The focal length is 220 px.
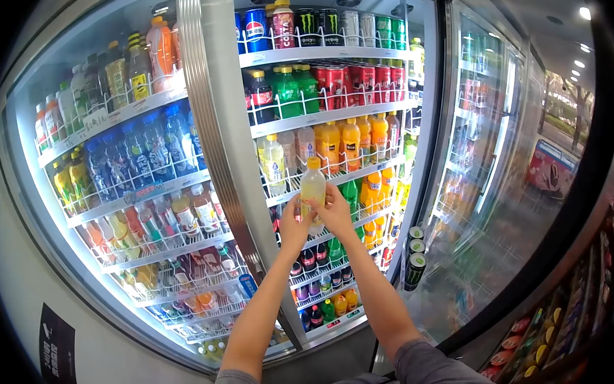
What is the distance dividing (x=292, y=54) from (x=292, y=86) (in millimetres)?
104

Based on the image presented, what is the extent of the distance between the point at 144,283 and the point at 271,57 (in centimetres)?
94.4

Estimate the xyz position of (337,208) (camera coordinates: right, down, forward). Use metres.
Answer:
(0.067, 0.037, 0.474)

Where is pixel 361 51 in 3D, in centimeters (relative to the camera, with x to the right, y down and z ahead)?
(16.2, -42.6, 54.5)

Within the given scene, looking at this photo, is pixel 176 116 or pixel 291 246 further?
pixel 176 116

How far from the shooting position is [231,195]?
0.43m

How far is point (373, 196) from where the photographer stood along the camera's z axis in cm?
97.8

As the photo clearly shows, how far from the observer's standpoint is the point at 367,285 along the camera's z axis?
39.6 cm

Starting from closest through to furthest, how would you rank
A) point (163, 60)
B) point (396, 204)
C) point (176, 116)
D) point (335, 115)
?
1. point (163, 60)
2. point (176, 116)
3. point (335, 115)
4. point (396, 204)

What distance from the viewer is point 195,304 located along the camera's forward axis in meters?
0.83

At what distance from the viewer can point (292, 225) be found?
0.47 meters

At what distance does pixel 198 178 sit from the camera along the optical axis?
0.56 metres

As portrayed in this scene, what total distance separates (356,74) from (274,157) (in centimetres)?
41.4

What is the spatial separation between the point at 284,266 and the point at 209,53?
1.469 ft

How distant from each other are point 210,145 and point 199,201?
1.153 ft

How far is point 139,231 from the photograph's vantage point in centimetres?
56.9

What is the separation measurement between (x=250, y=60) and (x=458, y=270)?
1386 mm

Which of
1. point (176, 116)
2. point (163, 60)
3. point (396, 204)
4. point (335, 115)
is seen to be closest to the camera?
point (163, 60)

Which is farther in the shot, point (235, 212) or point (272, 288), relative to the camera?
point (235, 212)

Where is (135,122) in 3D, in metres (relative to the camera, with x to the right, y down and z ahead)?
(-0.479, -0.187, 0.445)

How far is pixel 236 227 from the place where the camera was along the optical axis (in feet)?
1.57

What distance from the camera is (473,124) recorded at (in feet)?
3.64
